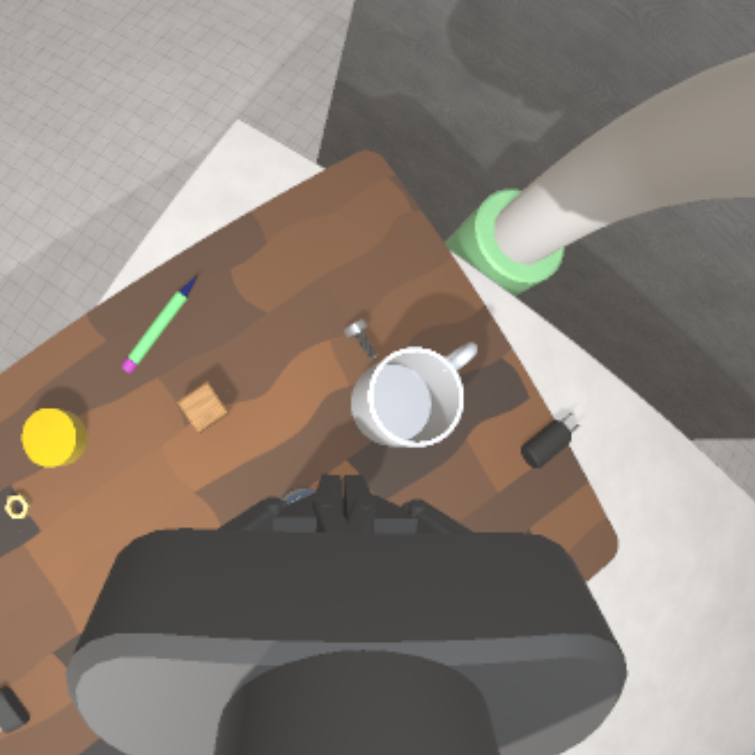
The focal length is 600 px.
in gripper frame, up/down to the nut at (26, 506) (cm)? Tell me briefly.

Around 15.4 cm down, I think.

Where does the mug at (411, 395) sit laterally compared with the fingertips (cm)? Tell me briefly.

7.2 cm to the right, roughly.

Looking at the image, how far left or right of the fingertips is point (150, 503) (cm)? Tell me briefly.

About 14.2 cm to the left, I think.

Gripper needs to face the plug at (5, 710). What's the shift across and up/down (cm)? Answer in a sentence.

Shift it 27.3 cm to the left and 31.2 cm down.

